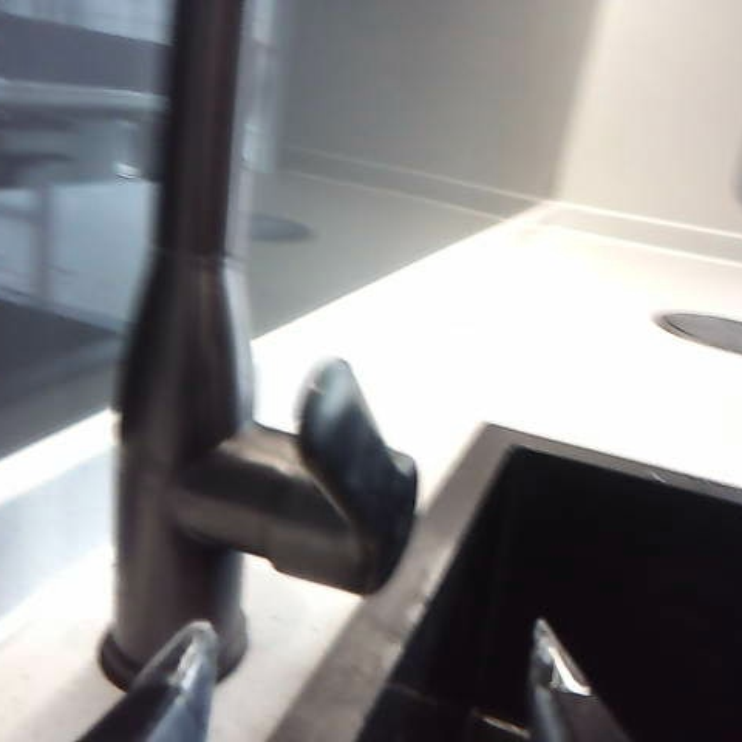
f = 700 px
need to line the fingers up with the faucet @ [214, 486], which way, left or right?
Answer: left
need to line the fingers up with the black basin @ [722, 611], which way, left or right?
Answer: right
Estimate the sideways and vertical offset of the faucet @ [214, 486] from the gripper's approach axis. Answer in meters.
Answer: left 0.056 / down 0.048
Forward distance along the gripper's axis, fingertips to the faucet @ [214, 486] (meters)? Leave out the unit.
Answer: 0.097
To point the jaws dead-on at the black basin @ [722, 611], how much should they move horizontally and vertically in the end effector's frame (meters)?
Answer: right 0.178 / down 0.251
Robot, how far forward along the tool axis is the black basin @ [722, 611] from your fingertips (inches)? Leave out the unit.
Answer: 9.4
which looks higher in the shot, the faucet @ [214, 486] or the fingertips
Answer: the faucet @ [214, 486]
